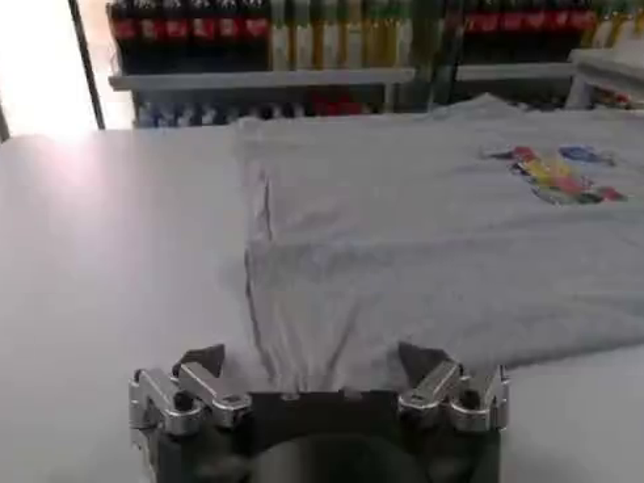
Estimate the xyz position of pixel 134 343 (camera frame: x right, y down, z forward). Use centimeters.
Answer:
(-10.1, 5.5, 22.5)

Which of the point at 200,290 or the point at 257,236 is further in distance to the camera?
the point at 257,236

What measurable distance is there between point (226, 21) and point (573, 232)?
1.111 meters

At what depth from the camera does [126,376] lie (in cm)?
20.6

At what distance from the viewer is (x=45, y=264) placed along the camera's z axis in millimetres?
283

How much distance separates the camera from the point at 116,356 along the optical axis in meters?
0.216

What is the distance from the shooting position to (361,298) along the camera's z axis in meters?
0.265

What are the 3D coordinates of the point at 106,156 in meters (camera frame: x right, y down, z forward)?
(-0.239, -0.094, 0.463)

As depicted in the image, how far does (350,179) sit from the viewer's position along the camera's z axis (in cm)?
42.2

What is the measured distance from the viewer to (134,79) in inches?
46.13

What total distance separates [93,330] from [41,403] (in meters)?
0.050

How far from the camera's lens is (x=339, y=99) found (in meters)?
1.443

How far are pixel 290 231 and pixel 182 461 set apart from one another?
0.229 m

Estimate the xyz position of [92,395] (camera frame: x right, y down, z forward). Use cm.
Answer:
(-10.9, 7.3, 19.5)

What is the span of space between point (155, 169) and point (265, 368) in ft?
0.967

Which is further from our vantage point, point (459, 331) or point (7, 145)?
point (7, 145)

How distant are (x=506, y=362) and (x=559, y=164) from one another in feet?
1.063

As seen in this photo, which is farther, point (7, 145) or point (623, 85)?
point (623, 85)

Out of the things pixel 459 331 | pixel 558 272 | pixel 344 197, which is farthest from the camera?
pixel 344 197

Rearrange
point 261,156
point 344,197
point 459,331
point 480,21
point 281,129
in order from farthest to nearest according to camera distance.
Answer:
point 480,21, point 281,129, point 261,156, point 344,197, point 459,331

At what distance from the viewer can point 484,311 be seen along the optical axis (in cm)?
26.0

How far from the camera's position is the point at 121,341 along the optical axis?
0.740 feet

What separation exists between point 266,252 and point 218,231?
5.1 centimetres
